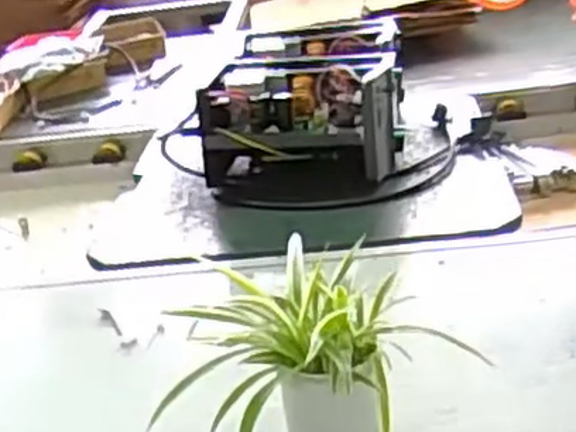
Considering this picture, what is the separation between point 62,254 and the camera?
1528 millimetres

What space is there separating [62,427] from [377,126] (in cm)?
62.4

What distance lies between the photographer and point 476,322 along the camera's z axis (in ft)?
3.211

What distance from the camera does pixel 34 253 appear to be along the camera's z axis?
154.5 centimetres

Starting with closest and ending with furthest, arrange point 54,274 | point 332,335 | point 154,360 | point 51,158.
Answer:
point 332,335 < point 154,360 < point 54,274 < point 51,158

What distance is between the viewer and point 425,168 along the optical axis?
1.377m

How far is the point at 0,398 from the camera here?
0.989 m

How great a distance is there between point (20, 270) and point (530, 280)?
843mm

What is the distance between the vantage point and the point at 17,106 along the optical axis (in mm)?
1875

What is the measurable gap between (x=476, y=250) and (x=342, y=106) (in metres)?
0.353

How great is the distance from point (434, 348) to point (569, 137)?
0.826 metres

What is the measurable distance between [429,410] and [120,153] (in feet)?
3.472

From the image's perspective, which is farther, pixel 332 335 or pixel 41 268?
pixel 41 268

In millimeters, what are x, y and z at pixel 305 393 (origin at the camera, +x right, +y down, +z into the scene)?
(15, 152, 788)

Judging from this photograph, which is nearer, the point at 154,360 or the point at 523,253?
the point at 154,360

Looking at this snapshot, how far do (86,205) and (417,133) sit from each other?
605 millimetres

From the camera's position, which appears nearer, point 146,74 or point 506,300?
point 506,300

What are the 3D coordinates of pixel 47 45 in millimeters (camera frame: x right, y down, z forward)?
(-580, -410, 2213)

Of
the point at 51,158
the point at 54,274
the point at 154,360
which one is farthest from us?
the point at 51,158

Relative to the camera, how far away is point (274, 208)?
1.372 m

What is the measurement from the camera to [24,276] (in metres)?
1.471

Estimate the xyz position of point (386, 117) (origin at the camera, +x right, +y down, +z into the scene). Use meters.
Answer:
(0.140, -0.140, 1.313)

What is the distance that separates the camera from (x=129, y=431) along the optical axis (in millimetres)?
886
